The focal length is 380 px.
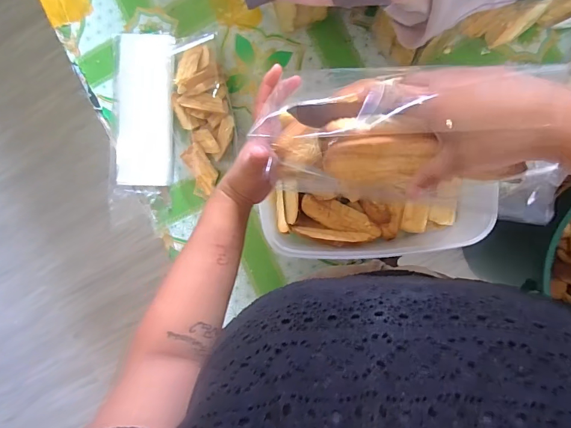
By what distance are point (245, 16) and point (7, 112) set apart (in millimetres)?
1219

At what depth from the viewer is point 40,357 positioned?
58.51 inches

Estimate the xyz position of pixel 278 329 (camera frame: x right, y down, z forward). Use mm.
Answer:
(-4, 71, 232)

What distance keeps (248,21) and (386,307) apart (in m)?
0.627

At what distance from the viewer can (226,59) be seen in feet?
2.308

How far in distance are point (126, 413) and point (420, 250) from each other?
0.411m

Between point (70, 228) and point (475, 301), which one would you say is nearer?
point (475, 301)

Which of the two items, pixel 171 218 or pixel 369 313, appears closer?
pixel 369 313

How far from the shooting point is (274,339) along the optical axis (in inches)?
8.85

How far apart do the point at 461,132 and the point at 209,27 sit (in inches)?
21.82

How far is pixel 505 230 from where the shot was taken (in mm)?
1115

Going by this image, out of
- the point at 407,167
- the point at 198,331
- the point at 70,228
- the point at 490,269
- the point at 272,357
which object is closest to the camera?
the point at 272,357

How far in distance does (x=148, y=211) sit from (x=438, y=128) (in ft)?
1.843

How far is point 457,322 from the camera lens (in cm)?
21.5

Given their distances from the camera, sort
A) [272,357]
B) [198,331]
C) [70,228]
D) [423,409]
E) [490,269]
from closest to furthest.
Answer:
1. [423,409]
2. [272,357]
3. [198,331]
4. [490,269]
5. [70,228]

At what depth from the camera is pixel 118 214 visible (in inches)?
26.60

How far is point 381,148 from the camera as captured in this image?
0.977ft

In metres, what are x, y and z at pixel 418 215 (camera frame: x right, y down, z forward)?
(0.225, 0.003, 0.639)

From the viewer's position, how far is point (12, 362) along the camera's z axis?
146.6 centimetres

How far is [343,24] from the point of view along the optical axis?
66.3 centimetres

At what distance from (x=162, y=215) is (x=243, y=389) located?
1.793 feet

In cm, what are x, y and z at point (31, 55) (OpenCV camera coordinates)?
(-90.9, -57.0, 134.8)

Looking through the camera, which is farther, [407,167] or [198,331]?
[198,331]
